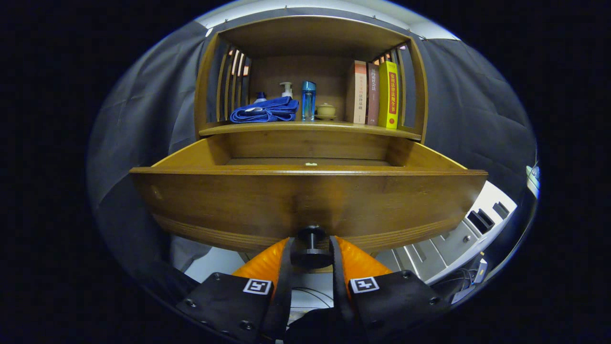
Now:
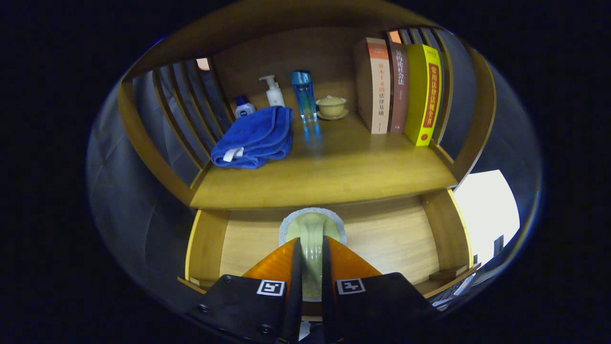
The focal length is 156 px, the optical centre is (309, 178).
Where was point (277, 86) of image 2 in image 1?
[290, 91]
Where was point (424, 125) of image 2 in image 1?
[389, 111]
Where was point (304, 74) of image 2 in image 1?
[311, 84]
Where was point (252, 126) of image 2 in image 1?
[272, 100]
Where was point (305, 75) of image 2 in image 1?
[312, 84]
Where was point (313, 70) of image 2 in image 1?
[318, 84]
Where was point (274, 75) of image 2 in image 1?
[291, 83]
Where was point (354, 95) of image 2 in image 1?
[343, 106]
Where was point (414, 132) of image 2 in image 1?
[383, 119]
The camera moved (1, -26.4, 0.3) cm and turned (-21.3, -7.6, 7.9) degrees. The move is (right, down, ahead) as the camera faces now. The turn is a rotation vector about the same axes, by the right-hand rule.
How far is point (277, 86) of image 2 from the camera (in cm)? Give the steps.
Match in image 1: (290, 91)
Lens distortion: too large to triangulate
Depth ~ 36.5 cm
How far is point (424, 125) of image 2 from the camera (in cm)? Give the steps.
Match in image 1: (389, 111)
Lens distortion: too large to triangulate
Depth ~ 23.8 cm
